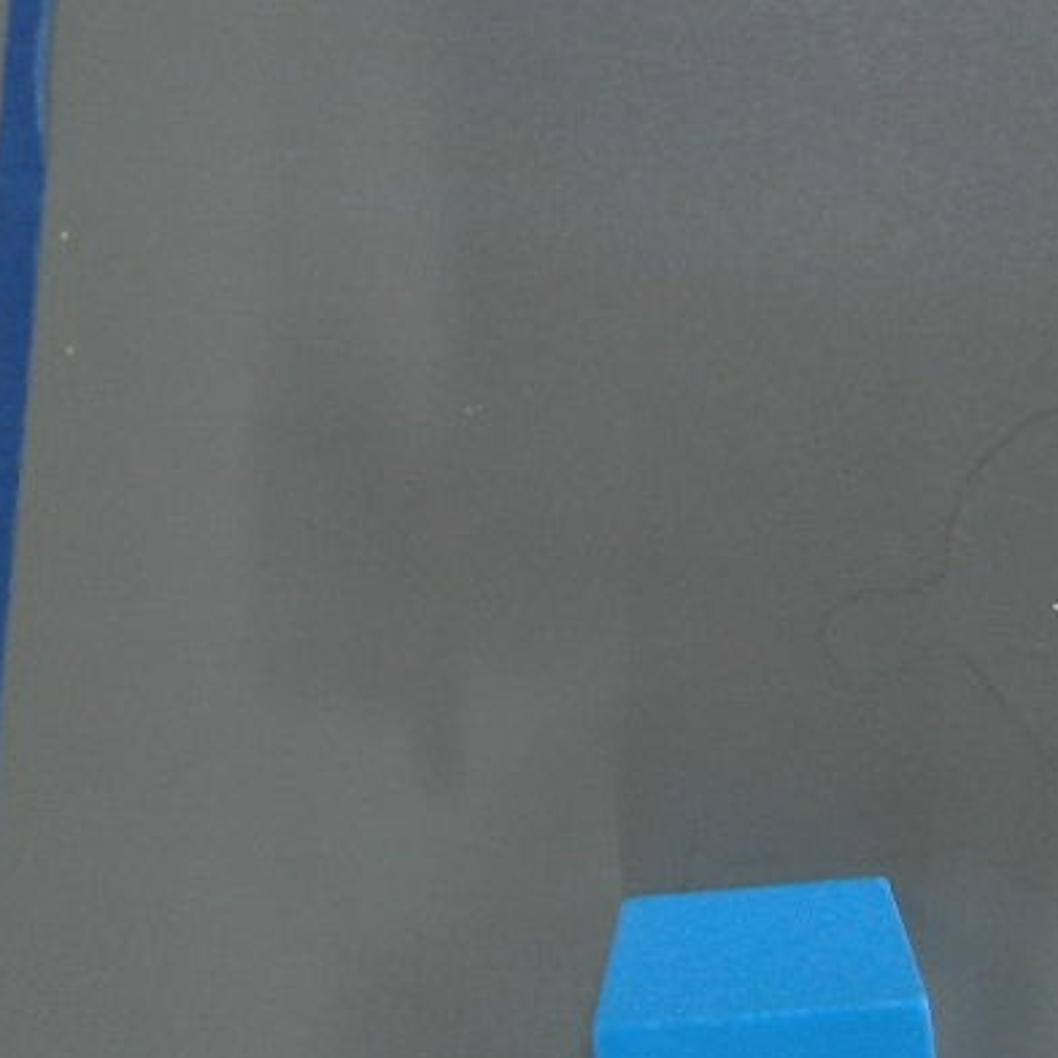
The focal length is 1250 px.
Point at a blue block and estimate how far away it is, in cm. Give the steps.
Position in the image: (765, 1013)
Edges: (594, 1044), (931, 1016)
Size in pixels = √((931 - 594)² + (1044 - 1016)²) = 338 px
Actual size ≈ 4.7 cm
Distance from the camera = focal length · actual size / size in pixels = 1250 · 4.7 / 338 = 17.4 cm
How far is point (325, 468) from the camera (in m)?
0.227
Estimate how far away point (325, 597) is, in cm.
22.9
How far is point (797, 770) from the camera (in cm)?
22.5
